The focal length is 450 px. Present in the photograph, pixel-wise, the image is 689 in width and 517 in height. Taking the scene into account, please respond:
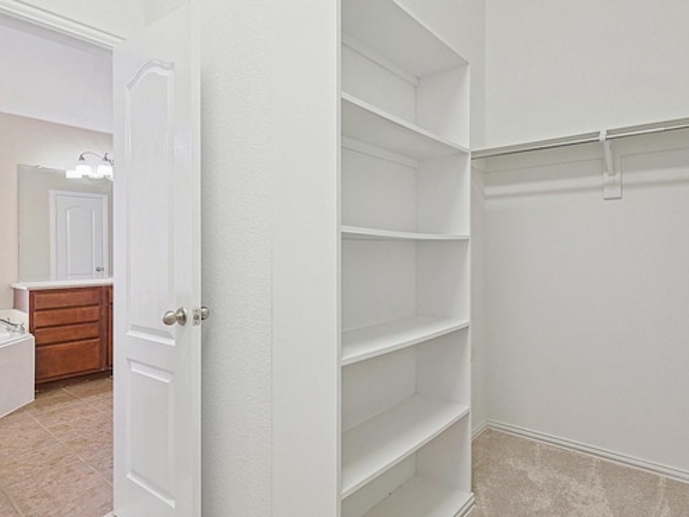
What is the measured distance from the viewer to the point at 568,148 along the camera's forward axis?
2.48 meters

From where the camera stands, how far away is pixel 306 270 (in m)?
1.41

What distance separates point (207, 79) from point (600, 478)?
2.56 meters

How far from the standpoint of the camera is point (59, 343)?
163 inches

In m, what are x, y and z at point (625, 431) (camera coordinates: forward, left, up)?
(2.35, -1.48, -0.91)

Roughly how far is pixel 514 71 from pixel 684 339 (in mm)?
1722

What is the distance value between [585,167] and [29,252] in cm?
483

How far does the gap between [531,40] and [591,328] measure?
1.68 metres

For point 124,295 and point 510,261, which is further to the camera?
point 510,261

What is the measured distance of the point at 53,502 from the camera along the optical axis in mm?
2220

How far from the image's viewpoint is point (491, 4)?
109 inches

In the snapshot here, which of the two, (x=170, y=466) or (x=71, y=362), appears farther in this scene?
(x=71, y=362)

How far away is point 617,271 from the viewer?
2.37 meters

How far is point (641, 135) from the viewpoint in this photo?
2.21 m

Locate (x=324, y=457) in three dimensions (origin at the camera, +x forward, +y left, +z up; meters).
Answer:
(1.36, 0.06, -0.59)

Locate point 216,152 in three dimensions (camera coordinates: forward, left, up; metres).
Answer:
(1.74, 0.49, 0.40)

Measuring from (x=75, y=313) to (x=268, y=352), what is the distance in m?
3.53

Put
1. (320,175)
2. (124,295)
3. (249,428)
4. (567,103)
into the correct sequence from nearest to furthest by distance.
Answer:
(320,175) < (249,428) < (124,295) < (567,103)

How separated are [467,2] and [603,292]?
71.0 inches

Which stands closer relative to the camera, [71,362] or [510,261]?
[510,261]

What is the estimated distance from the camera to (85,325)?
14.2ft

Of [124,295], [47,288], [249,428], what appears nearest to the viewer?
[249,428]

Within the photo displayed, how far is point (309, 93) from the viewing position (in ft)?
4.56
